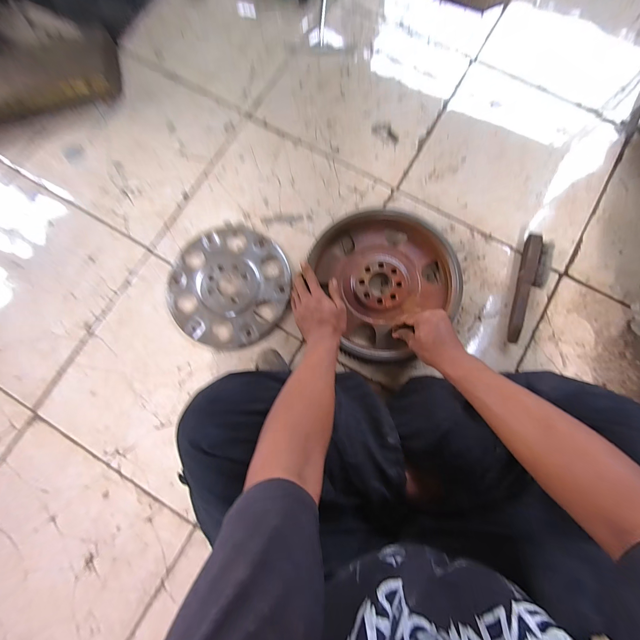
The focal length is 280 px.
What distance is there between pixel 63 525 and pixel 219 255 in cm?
60.2

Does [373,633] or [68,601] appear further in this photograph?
[68,601]

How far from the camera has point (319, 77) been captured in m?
0.693

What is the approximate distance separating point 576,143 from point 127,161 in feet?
3.425

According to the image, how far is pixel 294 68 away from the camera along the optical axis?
2.291 ft

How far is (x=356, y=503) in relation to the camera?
0.414 m

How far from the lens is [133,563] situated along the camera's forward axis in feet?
1.708

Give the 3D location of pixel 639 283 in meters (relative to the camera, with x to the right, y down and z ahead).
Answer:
(0.684, -0.078, 0.603)

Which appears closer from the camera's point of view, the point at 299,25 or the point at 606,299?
the point at 606,299

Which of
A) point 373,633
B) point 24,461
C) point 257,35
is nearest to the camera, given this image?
point 373,633

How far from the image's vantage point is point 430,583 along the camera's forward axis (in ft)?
1.078

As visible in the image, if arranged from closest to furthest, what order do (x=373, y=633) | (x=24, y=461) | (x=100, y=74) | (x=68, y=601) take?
(x=373, y=633), (x=68, y=601), (x=24, y=461), (x=100, y=74)

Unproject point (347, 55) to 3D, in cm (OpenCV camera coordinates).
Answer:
(6.9, -65.8, 70.0)

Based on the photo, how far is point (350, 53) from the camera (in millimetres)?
699

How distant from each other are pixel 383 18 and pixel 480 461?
3.326 feet

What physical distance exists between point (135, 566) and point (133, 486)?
0.134m

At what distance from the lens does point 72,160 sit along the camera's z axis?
0.682 m

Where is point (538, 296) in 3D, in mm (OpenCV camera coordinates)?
(465, -49, 601)

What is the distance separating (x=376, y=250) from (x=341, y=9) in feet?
2.162

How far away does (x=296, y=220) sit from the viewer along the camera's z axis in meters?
0.646

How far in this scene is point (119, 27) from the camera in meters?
0.718

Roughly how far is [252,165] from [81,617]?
37.46 inches

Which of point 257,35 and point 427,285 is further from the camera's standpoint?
point 257,35
